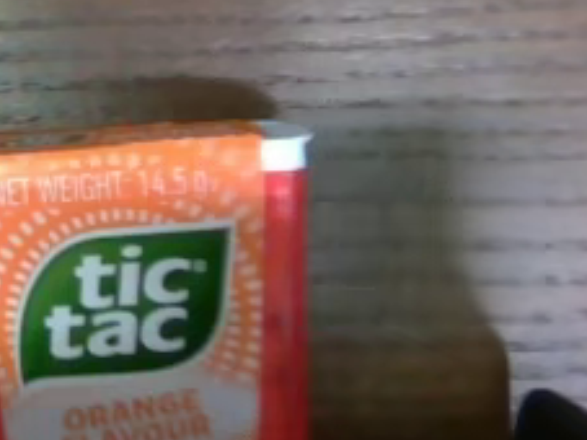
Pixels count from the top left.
ok so point (x=583, y=348) and point (x=143, y=226), which one is further away from the camera in this shot point (x=583, y=348)
Tell me the distance between point (x=42, y=371) and point (x=583, y=348). (in cm) Spell it out. six centimetres
Let me know the depth of point (x=373, y=340). (in cm) Spell it out. ten centimetres
How far does point (x=316, y=280) lie from the point of view of this shot (cm)? Spell it out. ten centimetres
Point (x=546, y=166) nearer to the lens than point (x=42, y=371)? no
Any idea how far point (x=546, y=166) is from point (x=143, y=226) (cm)? Spell it out. five centimetres
How far away from the viewer does point (x=16, y=436) sit (cm)? Spell it out. eight centimetres
